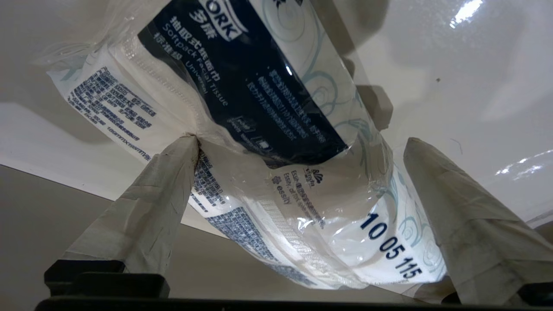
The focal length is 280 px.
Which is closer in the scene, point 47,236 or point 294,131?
point 294,131

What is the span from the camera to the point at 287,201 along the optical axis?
121mm

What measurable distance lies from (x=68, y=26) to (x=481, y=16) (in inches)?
7.26

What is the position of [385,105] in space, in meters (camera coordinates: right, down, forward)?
(0.059, -0.030, 0.153)

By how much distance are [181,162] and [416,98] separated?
0.124 metres

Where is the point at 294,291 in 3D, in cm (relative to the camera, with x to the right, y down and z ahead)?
(1.4, 10.4, 22.1)

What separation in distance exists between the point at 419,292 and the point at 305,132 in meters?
0.254

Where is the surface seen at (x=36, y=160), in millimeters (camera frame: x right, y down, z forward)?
(-148, 0, 171)

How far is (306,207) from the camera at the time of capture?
11.9cm

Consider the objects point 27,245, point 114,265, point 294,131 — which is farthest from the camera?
point 27,245

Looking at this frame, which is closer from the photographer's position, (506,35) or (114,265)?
(114,265)

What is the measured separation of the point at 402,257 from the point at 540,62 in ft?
0.385

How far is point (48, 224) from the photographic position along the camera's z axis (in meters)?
0.162

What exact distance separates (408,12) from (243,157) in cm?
9.7

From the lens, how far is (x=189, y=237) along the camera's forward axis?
20.4 cm

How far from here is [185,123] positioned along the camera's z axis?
0.124 m

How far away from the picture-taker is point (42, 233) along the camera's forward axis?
0.516 ft

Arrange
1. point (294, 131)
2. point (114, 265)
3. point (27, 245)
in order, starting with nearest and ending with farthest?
point (114, 265) → point (294, 131) → point (27, 245)

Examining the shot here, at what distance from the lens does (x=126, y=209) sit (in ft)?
0.292

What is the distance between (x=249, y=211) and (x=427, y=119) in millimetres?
112

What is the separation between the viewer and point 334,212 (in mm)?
118

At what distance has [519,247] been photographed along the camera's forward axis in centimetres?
7.7

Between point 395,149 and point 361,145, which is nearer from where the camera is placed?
point 361,145
